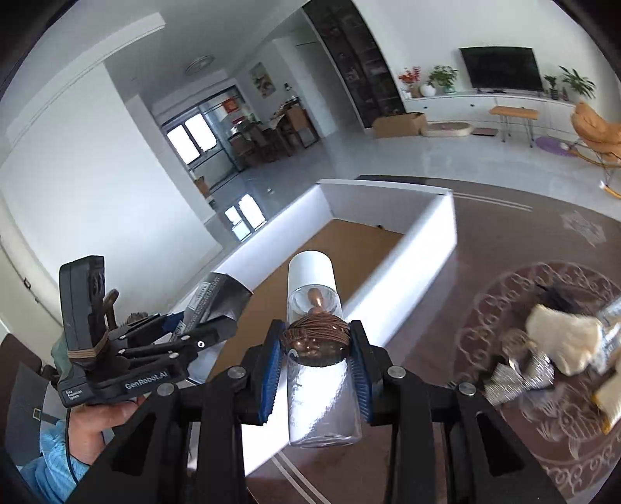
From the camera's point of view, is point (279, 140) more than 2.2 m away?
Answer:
yes
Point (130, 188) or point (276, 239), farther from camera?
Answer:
Point (130, 188) is further away.
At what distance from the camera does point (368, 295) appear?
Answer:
Estimated at 0.24 m.
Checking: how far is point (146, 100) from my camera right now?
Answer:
2.91 m or so.
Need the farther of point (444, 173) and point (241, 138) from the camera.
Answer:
Point (241, 138) sits farther back.
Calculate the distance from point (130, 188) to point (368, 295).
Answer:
approx 2.14 m
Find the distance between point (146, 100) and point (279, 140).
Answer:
They're about 2.97 m apart.
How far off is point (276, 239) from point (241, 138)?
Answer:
About 4.84 m, straight-line.
